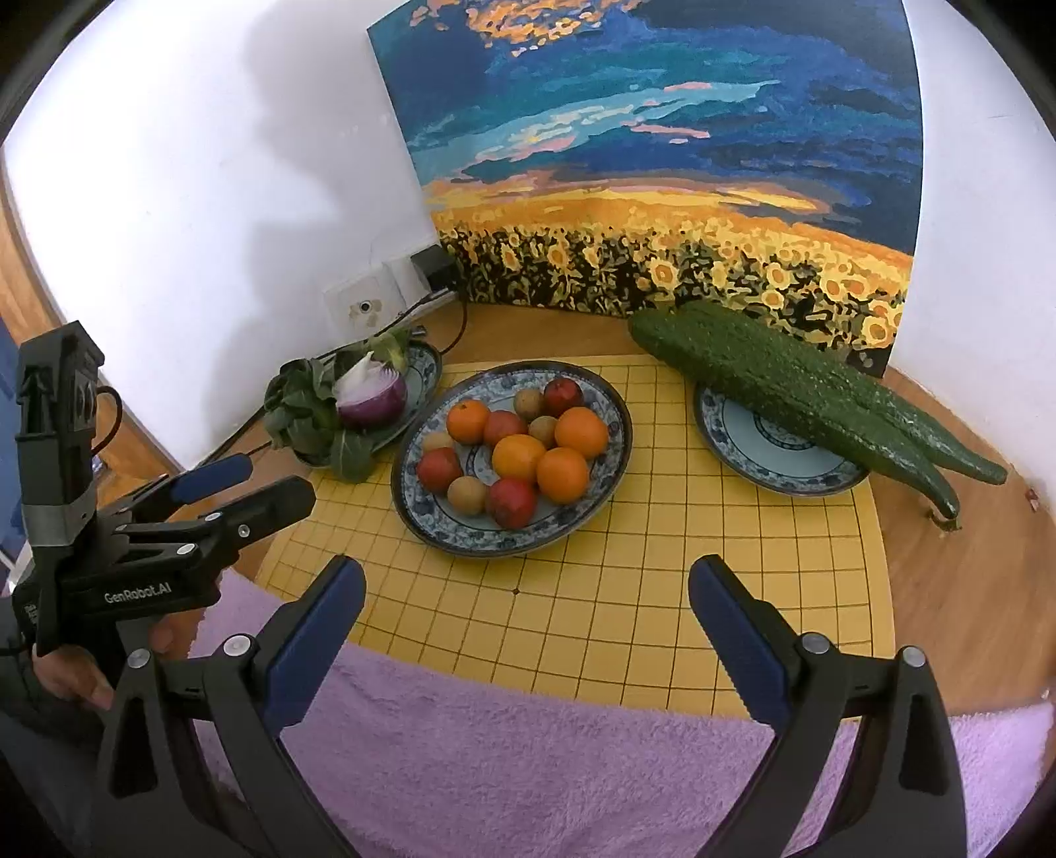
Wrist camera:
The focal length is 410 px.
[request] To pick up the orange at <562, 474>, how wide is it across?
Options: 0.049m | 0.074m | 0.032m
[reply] 0.032m
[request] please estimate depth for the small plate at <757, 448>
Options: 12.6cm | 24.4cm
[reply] 24.4cm
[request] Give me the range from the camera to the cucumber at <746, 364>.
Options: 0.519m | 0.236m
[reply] 0.236m
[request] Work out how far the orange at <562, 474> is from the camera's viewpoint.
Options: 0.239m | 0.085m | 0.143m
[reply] 0.239m
